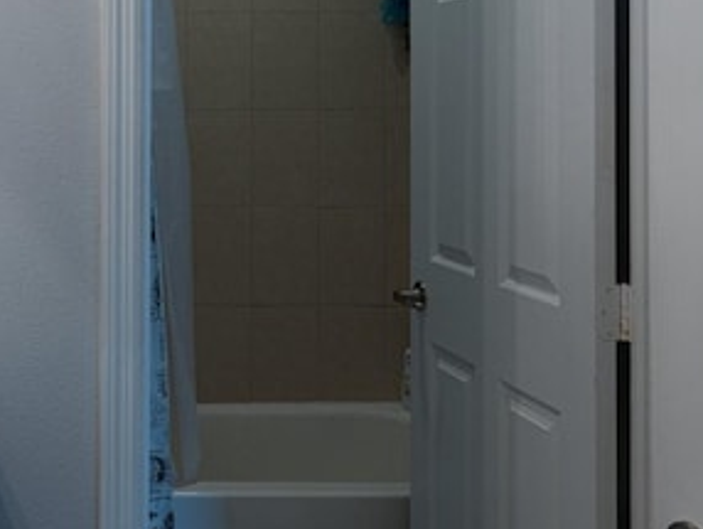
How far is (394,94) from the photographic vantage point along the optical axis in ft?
14.1

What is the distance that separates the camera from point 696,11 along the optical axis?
1.17 m

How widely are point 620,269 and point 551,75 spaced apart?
0.35m

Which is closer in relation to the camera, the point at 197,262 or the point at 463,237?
the point at 463,237

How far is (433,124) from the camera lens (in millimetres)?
2941

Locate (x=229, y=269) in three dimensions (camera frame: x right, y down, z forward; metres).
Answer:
(-0.37, 0.01, 4.35)

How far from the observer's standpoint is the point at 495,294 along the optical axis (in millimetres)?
2592

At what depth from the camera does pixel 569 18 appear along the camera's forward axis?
2.24 metres

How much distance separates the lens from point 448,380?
290 cm

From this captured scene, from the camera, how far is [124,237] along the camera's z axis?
81.8 inches

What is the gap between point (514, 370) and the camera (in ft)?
8.23

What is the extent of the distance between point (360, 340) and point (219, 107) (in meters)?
0.84

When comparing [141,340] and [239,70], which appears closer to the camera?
[141,340]

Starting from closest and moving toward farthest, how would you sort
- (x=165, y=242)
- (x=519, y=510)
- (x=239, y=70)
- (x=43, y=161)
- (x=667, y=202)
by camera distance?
(x=667, y=202)
(x=43, y=161)
(x=519, y=510)
(x=165, y=242)
(x=239, y=70)

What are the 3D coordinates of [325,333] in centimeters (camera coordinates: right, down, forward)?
(-8, 21, 435)

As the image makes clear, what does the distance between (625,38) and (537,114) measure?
0.80ft

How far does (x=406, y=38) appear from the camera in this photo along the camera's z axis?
423 centimetres

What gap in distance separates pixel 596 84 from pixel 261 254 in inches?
90.1

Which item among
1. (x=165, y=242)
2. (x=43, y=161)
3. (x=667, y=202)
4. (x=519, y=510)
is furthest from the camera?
(x=165, y=242)

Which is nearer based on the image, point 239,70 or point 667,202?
point 667,202

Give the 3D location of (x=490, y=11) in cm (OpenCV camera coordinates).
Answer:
(26, -48, 260)

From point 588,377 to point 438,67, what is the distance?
927 mm

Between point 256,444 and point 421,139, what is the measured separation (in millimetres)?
1569
